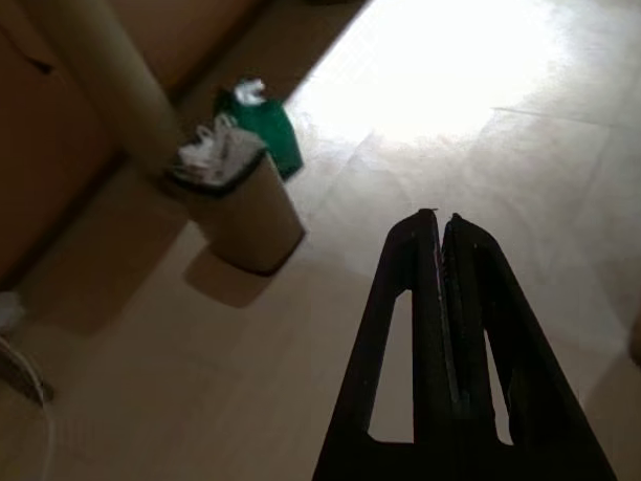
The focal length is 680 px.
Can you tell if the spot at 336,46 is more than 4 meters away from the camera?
No
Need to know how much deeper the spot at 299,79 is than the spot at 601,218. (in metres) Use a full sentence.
The depth of the spot at 299,79 exceeds that of the spot at 601,218 by 0.67 meters.
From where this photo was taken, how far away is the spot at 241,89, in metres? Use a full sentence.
In camera coordinates, the spot at 241,89 has a depth of 1.85 meters.
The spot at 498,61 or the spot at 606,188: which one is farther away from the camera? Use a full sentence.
Given the spot at 498,61 and the spot at 606,188, the farther one from the lens is the spot at 498,61.
